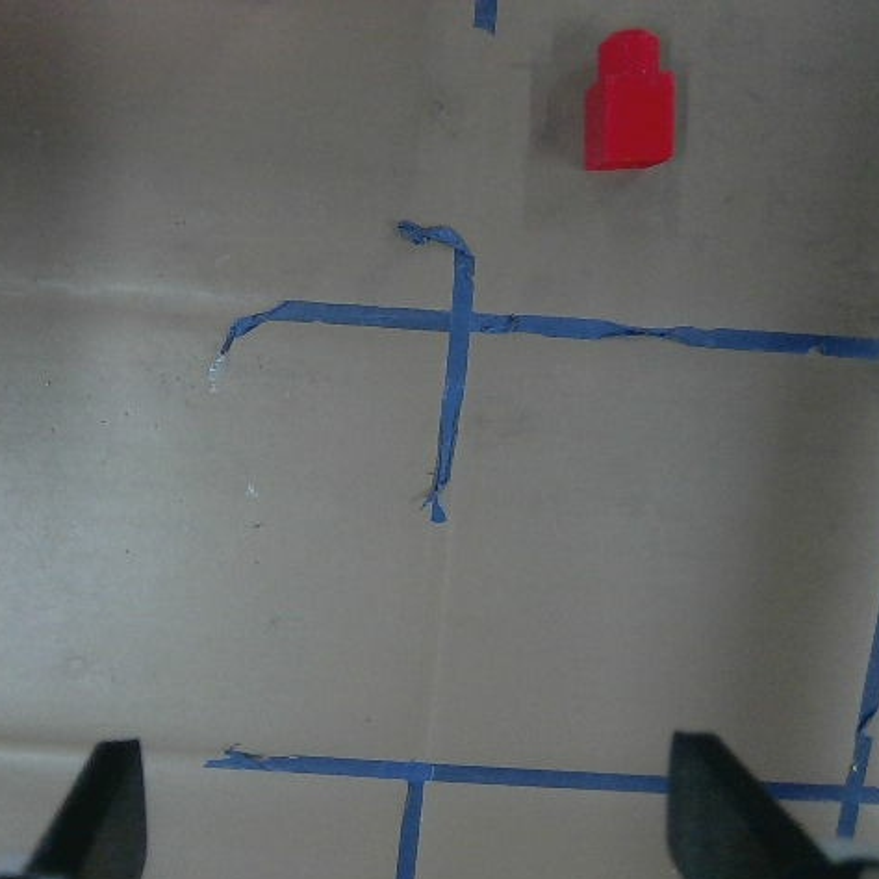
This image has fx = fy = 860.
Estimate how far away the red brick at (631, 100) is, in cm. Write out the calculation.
Real span ~ 3.9 cm
Edge pixels: (586, 100), (675, 100)
Span in pixels = 675 - 586 = 89 px
Depth = focal length * real span / span in pixels = 860 * 3.9 / 89 = 37.7 cm
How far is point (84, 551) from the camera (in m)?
0.447
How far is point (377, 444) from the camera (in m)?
0.437
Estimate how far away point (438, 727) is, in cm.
46.6
